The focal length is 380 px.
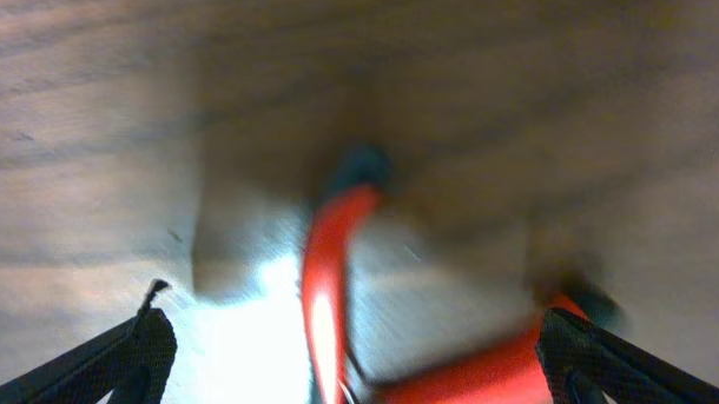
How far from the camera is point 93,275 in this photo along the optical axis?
4.27 inches

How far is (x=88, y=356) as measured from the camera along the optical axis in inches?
2.59

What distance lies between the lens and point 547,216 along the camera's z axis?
10.2 cm

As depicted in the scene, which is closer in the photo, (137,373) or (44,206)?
(137,373)

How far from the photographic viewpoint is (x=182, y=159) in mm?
99

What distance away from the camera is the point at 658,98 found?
0.305ft

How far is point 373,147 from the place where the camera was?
3.83 inches

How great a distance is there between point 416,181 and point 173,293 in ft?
0.251

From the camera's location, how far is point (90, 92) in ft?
0.309

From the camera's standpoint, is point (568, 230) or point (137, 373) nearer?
point (137, 373)

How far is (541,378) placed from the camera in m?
0.108

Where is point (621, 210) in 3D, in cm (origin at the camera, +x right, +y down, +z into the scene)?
(6.9, 0.2, 10.1)

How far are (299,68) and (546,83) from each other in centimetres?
6.0

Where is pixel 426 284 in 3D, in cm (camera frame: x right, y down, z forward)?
(1.9, 2.3, 10.8)

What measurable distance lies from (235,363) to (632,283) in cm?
11.7

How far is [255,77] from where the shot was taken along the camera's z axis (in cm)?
9.3

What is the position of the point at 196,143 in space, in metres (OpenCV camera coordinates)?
(-0.042, -0.015, 0.097)

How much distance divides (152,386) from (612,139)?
12.4 centimetres

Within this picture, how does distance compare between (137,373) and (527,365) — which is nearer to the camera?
(137,373)

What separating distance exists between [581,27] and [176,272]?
12.2 centimetres

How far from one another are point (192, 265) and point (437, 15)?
9.2 centimetres
